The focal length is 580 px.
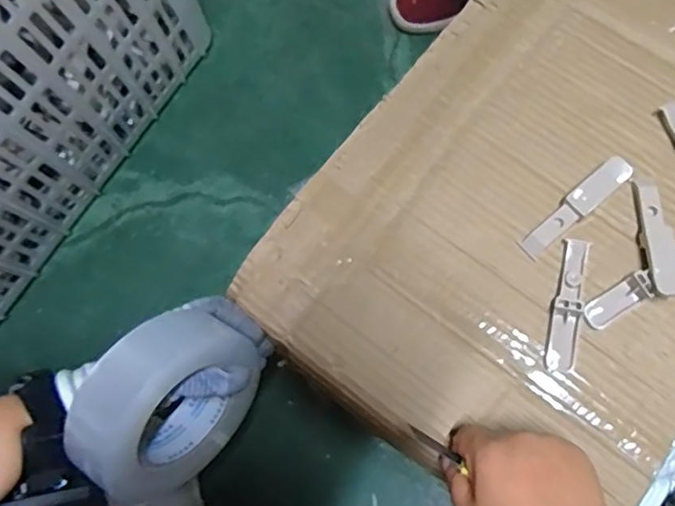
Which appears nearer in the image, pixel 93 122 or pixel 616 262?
pixel 616 262

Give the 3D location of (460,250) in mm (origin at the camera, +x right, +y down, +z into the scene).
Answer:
(96, -2, 434)

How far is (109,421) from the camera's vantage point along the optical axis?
0.37m

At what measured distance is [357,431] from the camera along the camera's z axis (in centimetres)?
69.2

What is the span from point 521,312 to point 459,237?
74mm

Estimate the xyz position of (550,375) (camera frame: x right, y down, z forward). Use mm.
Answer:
(154, 88, 397)

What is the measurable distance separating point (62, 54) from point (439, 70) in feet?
1.41

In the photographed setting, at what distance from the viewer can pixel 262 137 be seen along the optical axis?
0.82 meters

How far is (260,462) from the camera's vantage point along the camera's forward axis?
703mm

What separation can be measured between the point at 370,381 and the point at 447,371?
0.186 ft

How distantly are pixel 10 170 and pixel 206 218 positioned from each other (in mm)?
220

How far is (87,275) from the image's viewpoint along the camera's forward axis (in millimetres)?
835

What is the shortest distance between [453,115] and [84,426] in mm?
345

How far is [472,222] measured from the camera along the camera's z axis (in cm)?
43.9

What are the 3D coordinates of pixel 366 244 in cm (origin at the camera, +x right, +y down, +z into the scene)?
(2.5, -0.6, 44.7)

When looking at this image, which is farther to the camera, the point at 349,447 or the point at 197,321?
the point at 349,447

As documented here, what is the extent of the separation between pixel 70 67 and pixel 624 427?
678mm

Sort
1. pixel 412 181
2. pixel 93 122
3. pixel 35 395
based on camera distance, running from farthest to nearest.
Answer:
pixel 93 122
pixel 412 181
pixel 35 395

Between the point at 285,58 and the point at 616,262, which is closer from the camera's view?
the point at 616,262

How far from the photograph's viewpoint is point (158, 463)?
1.399ft

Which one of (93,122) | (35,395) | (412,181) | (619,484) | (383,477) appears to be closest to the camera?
(619,484)

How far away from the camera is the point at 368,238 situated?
448mm

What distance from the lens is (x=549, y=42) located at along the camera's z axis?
0.47 meters
